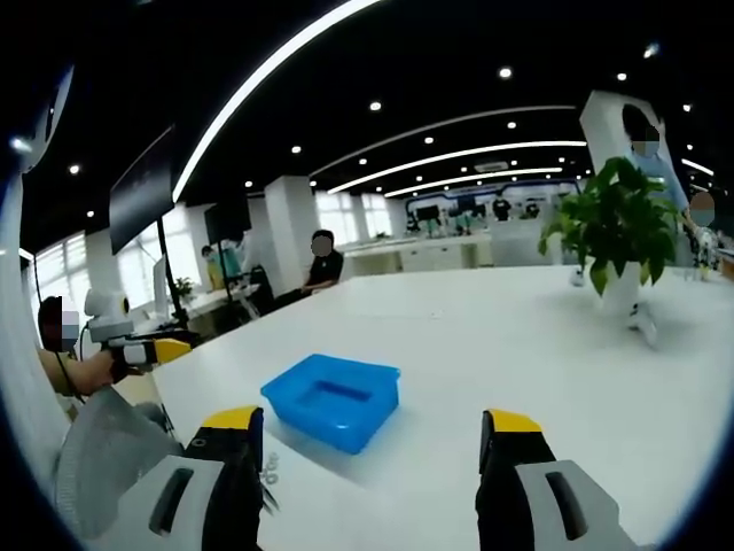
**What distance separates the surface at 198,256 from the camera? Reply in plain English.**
Maybe 3496 millimeters.

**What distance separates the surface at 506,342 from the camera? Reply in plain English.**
Maybe 394 millimeters.

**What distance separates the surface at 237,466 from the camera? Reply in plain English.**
Maybe 76 millimeters.

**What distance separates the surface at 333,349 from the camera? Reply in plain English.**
Maybe 521 millimeters.

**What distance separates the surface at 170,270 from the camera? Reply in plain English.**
Maybe 784 millimeters.

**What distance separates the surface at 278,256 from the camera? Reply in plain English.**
Maybe 4223 millimeters.

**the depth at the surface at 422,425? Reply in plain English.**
Depth: 259 millimeters.

